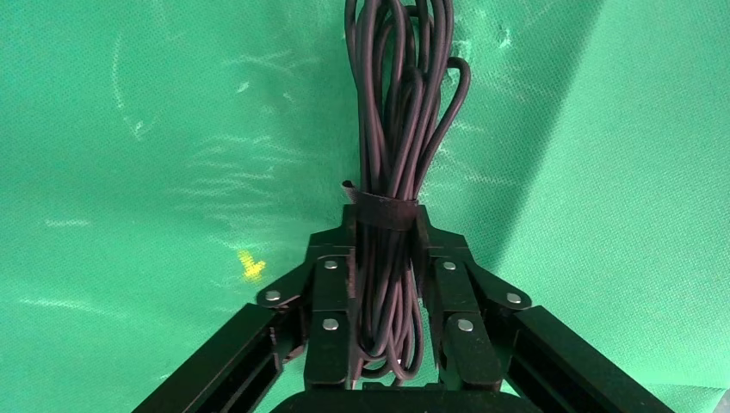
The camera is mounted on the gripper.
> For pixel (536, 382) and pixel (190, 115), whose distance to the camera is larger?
pixel (190, 115)
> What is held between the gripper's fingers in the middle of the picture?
It is a bundle of black cable.
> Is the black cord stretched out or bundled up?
The cord is looped and bundled up.
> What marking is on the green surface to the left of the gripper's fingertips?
A small yellow mark
